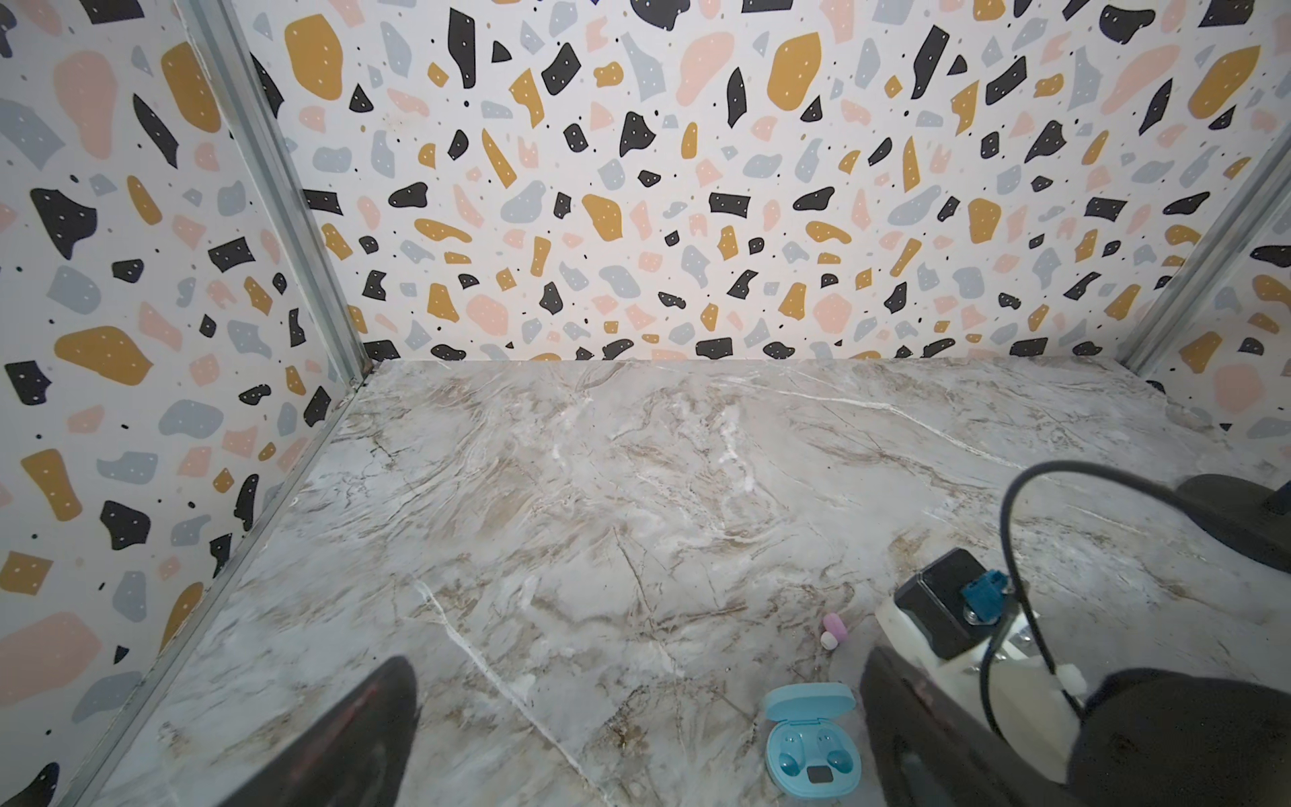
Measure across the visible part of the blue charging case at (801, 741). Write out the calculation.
True size ≈ 5.7 cm
Edges: (767, 744), (851, 739)
Size in the image = √((851 − 767)² + (744 − 739)²) = 84 px
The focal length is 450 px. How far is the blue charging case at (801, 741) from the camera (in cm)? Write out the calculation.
Depth = focal length × true size / size in the image = 450 × 5.7 / 84 = 30.5 cm
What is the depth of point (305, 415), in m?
0.58
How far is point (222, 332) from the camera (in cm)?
46.1
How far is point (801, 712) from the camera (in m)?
0.30
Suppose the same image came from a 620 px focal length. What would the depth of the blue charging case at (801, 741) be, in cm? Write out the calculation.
Depth = focal length × true size / size in the image = 620 × 5.7 / 84 = 42.1 cm
